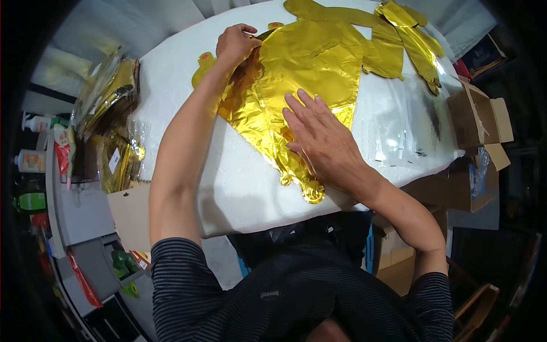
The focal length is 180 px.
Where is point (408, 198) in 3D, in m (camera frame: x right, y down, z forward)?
(0.215, 0.028, 0.235)

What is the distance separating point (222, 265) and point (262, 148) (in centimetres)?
108.5

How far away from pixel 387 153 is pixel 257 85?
0.981 ft

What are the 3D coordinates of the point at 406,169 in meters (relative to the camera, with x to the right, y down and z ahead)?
(0.275, -0.027, 0.305)

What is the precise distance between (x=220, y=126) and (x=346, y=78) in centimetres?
28.1

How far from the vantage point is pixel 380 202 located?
0.788 ft

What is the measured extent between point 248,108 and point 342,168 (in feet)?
0.700

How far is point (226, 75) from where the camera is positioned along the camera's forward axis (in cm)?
25.4

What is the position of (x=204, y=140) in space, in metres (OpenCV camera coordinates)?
(-0.120, -0.067, 0.259)

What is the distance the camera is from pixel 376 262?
23.86 inches

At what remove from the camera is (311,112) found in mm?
243

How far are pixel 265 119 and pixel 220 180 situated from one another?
0.145 meters

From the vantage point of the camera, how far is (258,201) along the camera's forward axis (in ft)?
1.066

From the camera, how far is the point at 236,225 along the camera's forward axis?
0.328 metres

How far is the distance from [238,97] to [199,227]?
0.942 feet

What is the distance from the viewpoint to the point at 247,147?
1.054ft

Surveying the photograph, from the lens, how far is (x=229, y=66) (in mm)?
248

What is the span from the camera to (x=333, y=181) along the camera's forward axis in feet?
0.810

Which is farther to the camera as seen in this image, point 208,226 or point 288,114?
point 208,226

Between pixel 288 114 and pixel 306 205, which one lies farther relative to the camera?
pixel 306 205
